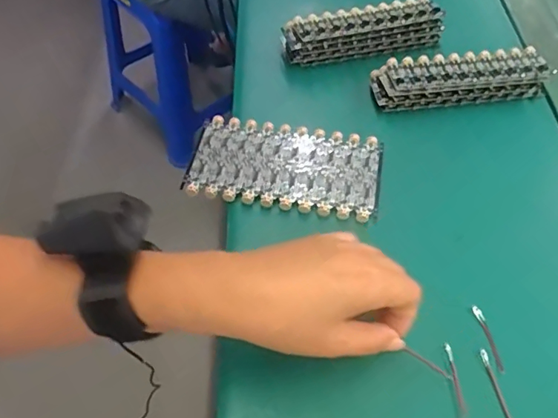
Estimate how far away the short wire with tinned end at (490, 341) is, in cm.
34.3
